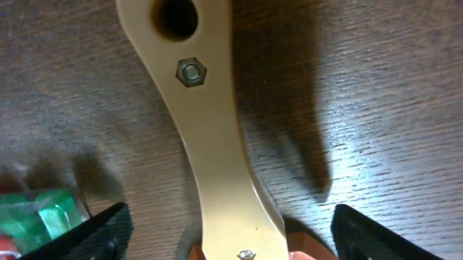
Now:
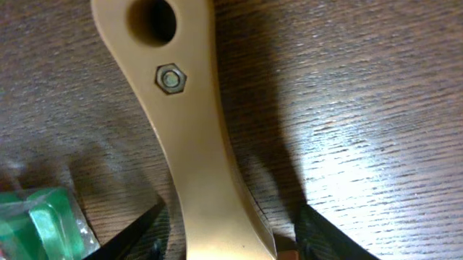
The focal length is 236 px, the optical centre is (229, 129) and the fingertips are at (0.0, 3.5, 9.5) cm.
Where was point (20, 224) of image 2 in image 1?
[31, 223]
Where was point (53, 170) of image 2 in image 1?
[58, 172]
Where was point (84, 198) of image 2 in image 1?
[87, 196]
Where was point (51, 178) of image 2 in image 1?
[56, 179]
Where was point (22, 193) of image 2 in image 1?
[30, 194]
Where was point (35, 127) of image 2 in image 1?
[39, 133]
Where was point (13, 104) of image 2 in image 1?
[18, 113]
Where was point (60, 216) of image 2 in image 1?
[66, 215]
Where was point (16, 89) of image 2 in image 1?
[20, 100]
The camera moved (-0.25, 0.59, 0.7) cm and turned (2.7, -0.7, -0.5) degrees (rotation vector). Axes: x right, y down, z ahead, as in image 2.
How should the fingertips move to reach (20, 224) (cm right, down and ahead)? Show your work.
In image 1: (31, 223)
Lens distortion: small
With the camera's turn undone = (31, 223) rotated by (-2.7, 0.7, 0.5) degrees = (31, 233)
Shift in x = 31 - 20 = 11 px
Pixels from centre = 31 - 229 = -198 px
Depth = (focal length * move right - pixels from centre * move ahead) / shift = (236 * (-0.25) - (-198) * 0.7) / 11 = (-59 - (-138.6)) / 11 = 79.6 / 11 = 7.2 cm
Right of the camera = (x - centre x) * depth / focal length = (20 - 229) * 7.2 / 236 = -6.4 cm
Down from the camera = (y - centre y) * depth / focal length = (224 - 129) * 7.2 / 236 = 2.9 cm
From the fingertips = (right, down, depth) - fingertips = (-6.4, 2.9, 7.2) - (0.0, 3.5, 9.5) = (-6.4, -0.6, -2.3) cm
Between the fingers? no
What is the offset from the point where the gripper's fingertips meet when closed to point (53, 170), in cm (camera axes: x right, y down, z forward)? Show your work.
In image 1: (58, 172)
Lens distortion: small
With the camera's turn undone = (58, 172) rotated by (-2.7, 0.7, 0.5) degrees = (60, 182)
Shift in y = 182 - 170 = 12 px
Pixels from centre = 182 - 129 = 53 px
Depth = (focal length * move down - pixels from centre * move ahead) / shift = (236 * 0.59 - 53 * 0.7) / 12 = (139.24 - 37.1) / 12 = 102.14 / 12 = 8.5 cm
Right of the camera = (x - centre x) * depth / focal length = (53 - 229) * 8.5 / 236 = -6.3 cm
Down from the camera = (y - centre y) * depth / focal length = (170 - 129) * 8.5 / 236 = 1.5 cm
From the fingertips = (right, down, depth) - fingertips = (-6.3, 1.5, 8.5) - (0.0, 3.5, 9.5) = (-6.3, -2.0, -1.0) cm
Between the fingers? no
